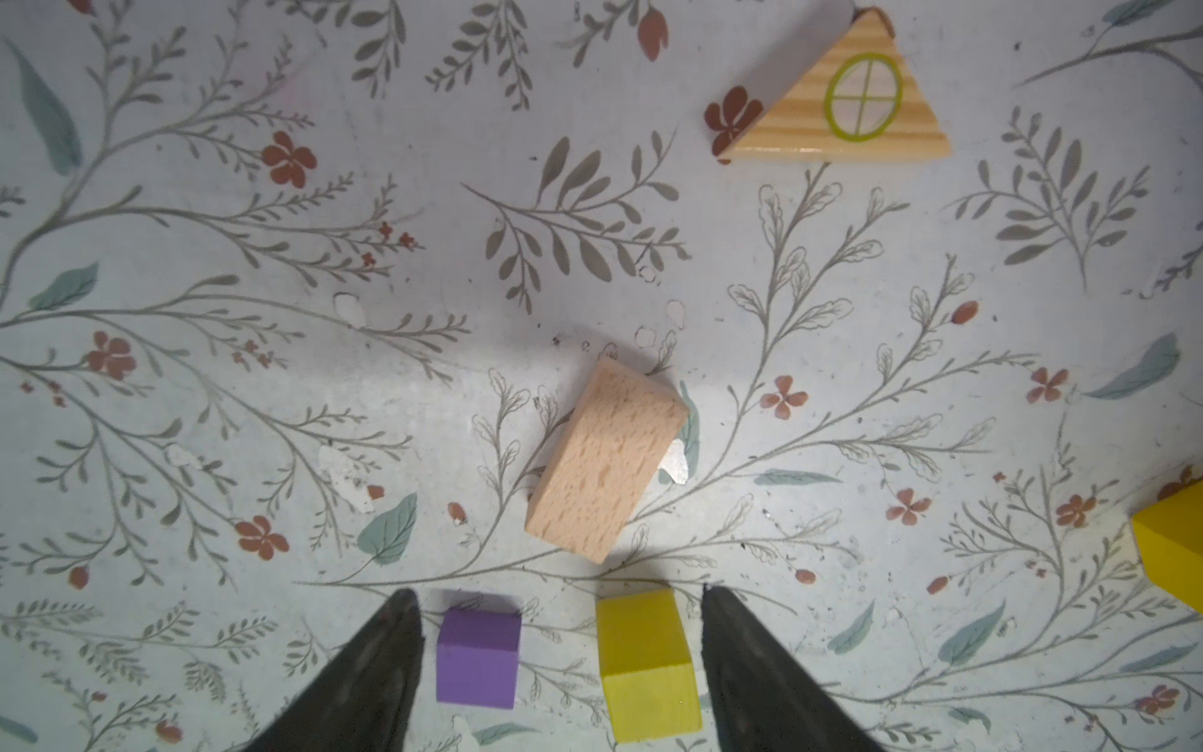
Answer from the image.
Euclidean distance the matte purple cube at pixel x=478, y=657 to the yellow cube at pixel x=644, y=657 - 6.0 centimetres.
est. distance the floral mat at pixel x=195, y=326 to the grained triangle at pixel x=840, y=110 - 19.7 centimetres.
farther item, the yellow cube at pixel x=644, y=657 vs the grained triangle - The yellow cube.
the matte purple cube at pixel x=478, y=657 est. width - 3.0 centimetres.
